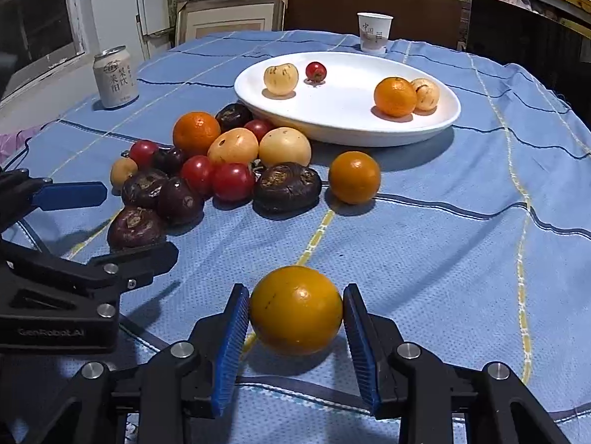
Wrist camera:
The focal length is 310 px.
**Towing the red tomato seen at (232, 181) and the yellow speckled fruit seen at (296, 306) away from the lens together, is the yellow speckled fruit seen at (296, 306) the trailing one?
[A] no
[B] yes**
B

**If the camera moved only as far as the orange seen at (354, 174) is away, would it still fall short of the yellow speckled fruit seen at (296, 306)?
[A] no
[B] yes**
A

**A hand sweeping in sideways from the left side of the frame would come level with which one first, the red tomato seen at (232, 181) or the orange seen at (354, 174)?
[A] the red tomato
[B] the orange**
A

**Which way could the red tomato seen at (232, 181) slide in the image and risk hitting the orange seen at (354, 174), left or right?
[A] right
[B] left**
A

